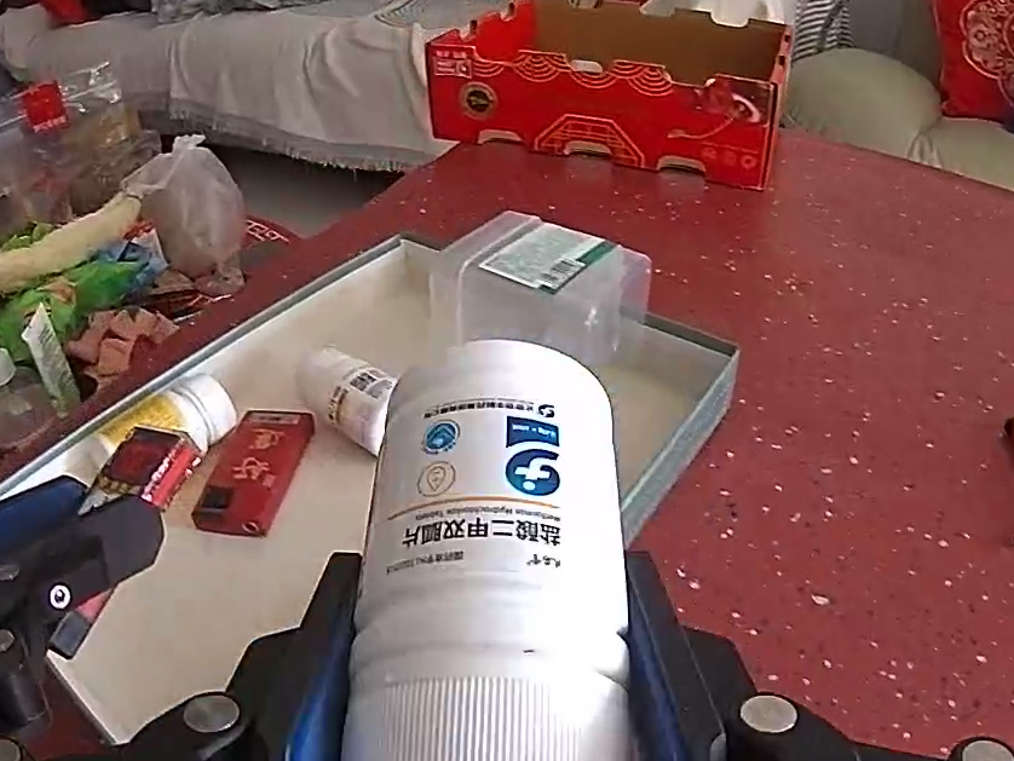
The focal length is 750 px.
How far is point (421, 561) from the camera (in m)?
0.092
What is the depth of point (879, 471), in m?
0.307
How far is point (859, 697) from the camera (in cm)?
22.2
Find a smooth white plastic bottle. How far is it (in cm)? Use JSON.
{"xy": [494, 582], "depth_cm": 8.9}
